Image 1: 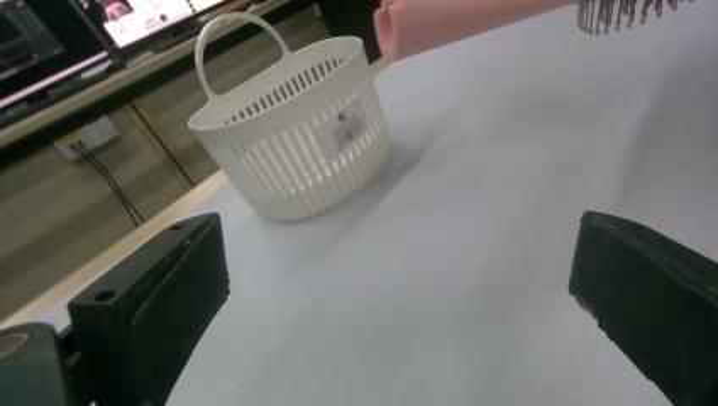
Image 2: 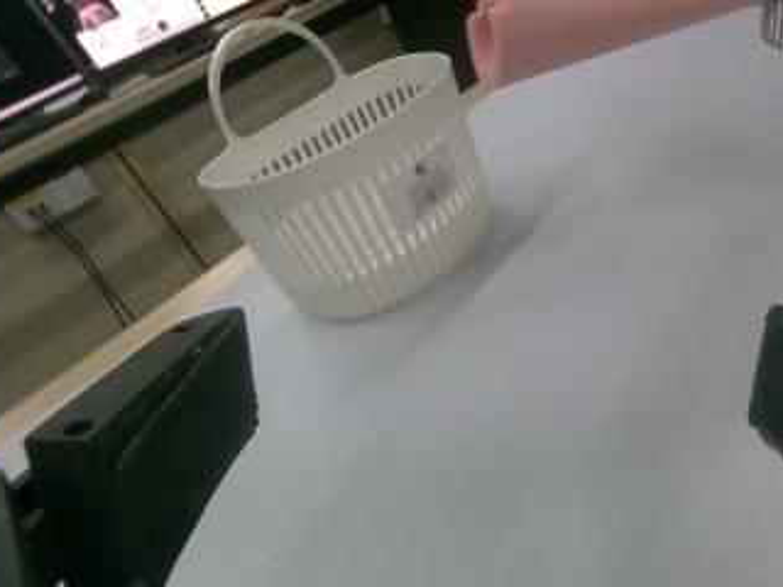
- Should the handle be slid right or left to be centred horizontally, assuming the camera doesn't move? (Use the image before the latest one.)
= right
